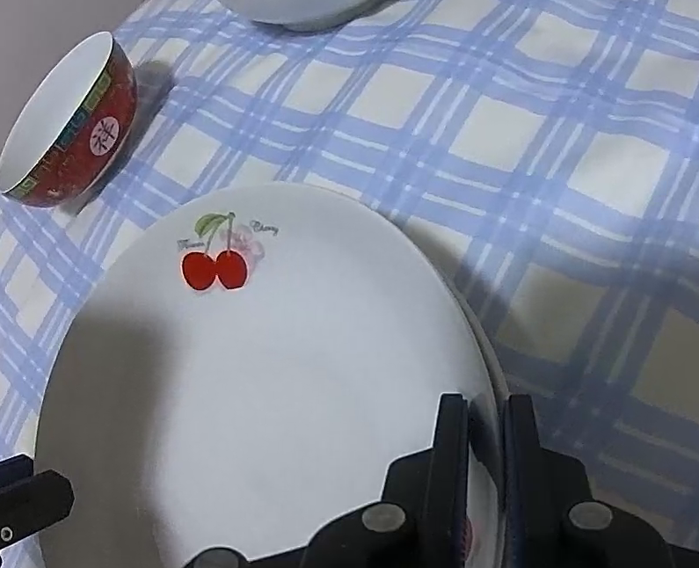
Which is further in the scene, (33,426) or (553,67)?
(33,426)

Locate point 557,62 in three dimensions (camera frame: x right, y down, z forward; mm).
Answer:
(83, -93, 201)

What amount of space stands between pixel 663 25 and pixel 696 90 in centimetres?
4.5

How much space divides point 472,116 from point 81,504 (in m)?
0.212

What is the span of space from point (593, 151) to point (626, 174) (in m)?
0.016

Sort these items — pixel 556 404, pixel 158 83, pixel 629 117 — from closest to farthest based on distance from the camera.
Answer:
pixel 556 404, pixel 629 117, pixel 158 83

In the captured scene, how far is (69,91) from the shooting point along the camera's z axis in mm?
306

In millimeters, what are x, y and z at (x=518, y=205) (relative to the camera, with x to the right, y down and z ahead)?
(59, -28, 183)

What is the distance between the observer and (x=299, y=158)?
238 millimetres

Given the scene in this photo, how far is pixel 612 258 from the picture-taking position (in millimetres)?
160

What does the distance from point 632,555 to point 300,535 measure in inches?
4.47

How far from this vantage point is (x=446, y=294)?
0.125 metres

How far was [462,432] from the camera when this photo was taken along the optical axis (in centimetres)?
10.4

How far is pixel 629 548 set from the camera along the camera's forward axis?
0.064m

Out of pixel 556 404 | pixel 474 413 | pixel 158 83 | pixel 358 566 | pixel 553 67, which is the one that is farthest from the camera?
pixel 158 83

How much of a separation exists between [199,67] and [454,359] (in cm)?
26.3

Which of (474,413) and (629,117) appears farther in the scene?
(629,117)

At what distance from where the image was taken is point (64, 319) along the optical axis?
0.266 metres

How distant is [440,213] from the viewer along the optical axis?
0.194 meters

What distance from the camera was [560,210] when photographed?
0.175 meters

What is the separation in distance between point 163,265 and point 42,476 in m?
0.090

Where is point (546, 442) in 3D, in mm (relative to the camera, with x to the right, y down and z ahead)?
(56, 47, 147)

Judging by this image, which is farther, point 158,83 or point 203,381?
point 158,83
